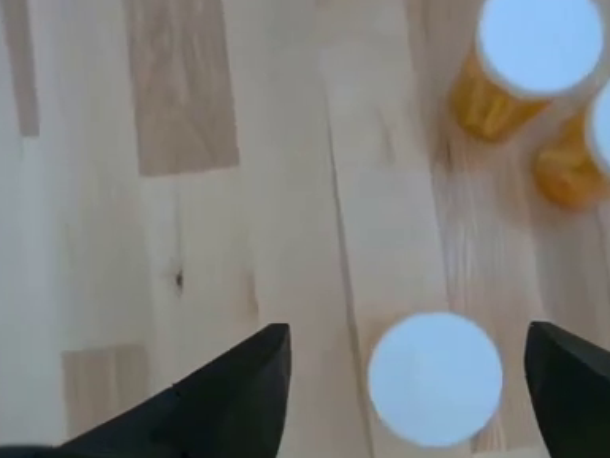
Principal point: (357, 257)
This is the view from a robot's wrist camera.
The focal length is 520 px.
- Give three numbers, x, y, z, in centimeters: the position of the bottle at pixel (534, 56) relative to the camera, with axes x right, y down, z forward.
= (6.1, -7.2, 18.3)
